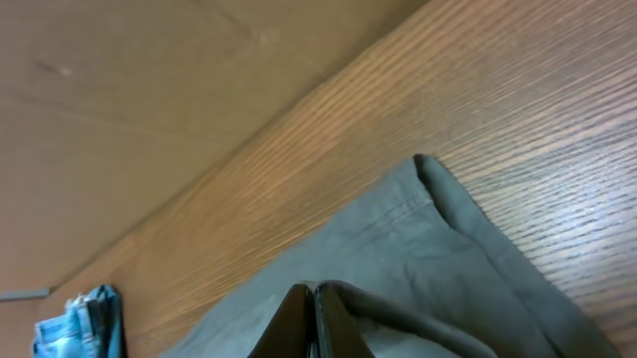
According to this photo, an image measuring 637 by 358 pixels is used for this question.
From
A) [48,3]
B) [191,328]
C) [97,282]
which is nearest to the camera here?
[48,3]

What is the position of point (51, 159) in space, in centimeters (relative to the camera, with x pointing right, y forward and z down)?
(-26.4, 33.5, -1.9)

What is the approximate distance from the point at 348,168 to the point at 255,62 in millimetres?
126

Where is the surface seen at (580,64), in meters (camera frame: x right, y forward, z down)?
(0.167, 0.222, -0.073)

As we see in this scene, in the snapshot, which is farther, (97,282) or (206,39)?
(97,282)

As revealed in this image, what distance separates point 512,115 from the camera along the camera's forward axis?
24.2cm

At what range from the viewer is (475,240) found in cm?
24.1

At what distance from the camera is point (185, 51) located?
0.270 metres

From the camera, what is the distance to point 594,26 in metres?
0.222

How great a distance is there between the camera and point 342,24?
11.69 inches

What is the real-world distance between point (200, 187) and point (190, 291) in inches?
5.31

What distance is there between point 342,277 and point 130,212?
362 millimetres

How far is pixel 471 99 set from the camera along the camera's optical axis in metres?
0.261

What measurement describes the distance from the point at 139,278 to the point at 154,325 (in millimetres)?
87

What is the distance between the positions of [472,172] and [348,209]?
108 mm

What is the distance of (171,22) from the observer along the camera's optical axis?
24.2 centimetres

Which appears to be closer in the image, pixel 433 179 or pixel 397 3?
pixel 433 179

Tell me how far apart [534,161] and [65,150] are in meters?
0.400

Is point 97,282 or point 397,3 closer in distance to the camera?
point 397,3

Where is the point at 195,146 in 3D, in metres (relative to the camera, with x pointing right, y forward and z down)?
(-0.143, 0.398, -0.037)

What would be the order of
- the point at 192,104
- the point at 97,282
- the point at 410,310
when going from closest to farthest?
the point at 410,310 → the point at 192,104 → the point at 97,282

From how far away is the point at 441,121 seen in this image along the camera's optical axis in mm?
273

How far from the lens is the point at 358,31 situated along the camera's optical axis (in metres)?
0.311
